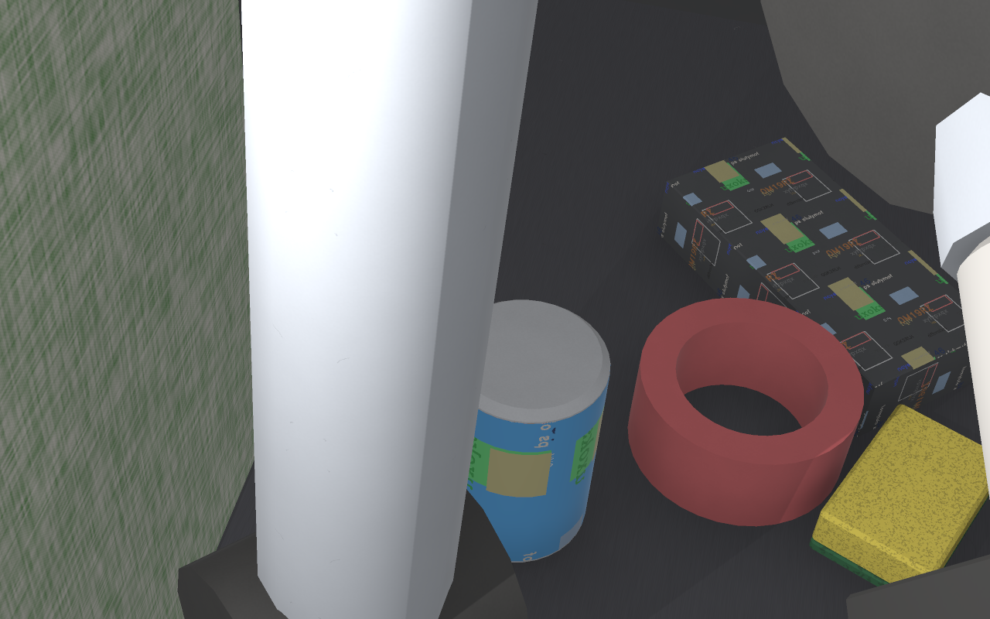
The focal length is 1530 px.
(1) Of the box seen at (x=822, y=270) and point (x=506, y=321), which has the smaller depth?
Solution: point (x=506, y=321)
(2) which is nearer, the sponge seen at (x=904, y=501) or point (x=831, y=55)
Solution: point (x=831, y=55)
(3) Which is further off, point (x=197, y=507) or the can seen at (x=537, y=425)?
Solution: point (x=197, y=507)
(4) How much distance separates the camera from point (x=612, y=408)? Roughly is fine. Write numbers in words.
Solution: eighty centimetres
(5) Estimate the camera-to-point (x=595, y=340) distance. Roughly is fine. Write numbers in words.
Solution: sixty-eight centimetres
